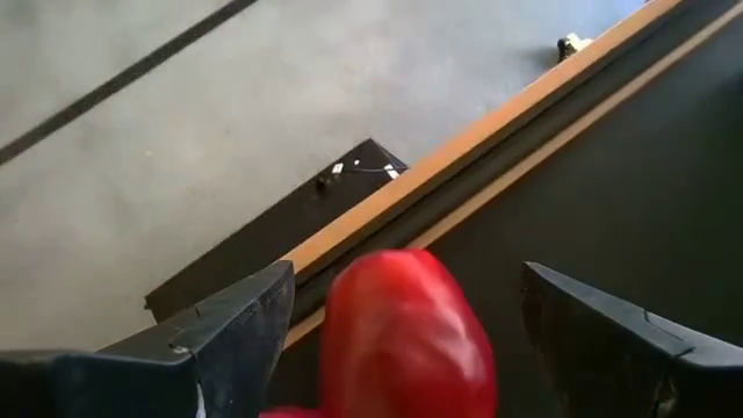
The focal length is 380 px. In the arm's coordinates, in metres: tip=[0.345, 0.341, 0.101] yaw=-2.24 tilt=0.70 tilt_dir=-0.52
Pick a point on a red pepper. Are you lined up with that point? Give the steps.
Red pepper: at (406, 353)
Spot straight below the gripper: (413, 293)
Offset right in the picture: about -0.002 m
Offset up in the picture: about -0.021 m
Picture right, in the arm's axes = (cos(yaw), sin(yaw)) = (cos(-2.24), sin(-2.24)) = (-0.620, -0.784)
Picture up, in the arm's axes = (-sin(yaw), cos(yaw)) = (0.784, -0.620)
Move = offset right * picture right + offset up * picture up = -0.002 * (-0.620, -0.784) + (-0.021) * (0.784, -0.620) = (-0.015, 0.015) m
Target = tip + move = (0.345, 0.341) + (-0.015, 0.015) = (0.330, 0.356) m
Length of the move = sqrt((-0.015)^2 + 0.015^2) = 0.021 m
Lined up (within 0.02 m)? 0.021 >= 0.02, so no
